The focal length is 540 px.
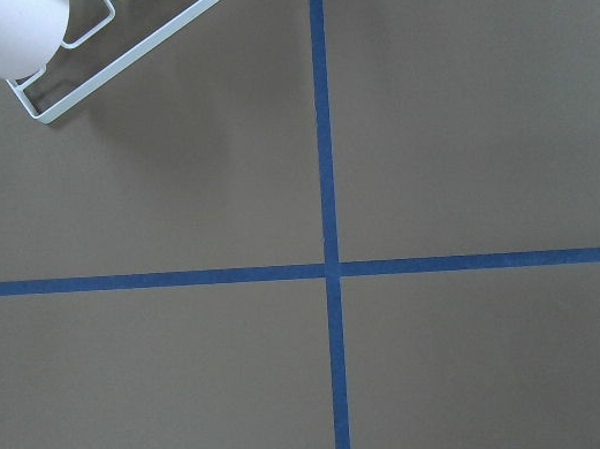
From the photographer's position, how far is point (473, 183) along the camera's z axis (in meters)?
0.371

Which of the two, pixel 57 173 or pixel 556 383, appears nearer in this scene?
pixel 556 383

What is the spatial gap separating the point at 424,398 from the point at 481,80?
0.225 meters

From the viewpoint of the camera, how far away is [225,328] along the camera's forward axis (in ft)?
1.230

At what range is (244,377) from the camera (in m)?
0.371

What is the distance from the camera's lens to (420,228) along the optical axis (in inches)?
14.61

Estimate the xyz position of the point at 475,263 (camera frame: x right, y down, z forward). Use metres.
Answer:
(0.120, 0.026, 0.366)

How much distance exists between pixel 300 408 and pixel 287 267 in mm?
97

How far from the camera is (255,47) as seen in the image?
39.0 cm

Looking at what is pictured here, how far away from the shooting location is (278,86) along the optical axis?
1.269 ft

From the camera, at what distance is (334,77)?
38.4cm

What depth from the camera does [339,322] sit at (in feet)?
1.212

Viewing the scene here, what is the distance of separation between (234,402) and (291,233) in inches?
4.89

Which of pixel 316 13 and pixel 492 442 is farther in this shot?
pixel 316 13

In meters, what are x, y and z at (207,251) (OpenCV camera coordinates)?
(-0.065, 0.019, 0.380)

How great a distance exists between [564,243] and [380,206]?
12.7 cm

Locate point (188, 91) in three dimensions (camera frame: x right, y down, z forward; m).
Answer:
(-0.081, -0.097, 0.391)

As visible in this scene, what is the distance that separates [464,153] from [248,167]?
0.152m

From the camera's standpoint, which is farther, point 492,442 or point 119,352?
point 119,352

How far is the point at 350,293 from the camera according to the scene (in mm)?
371

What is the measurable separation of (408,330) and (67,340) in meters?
0.241
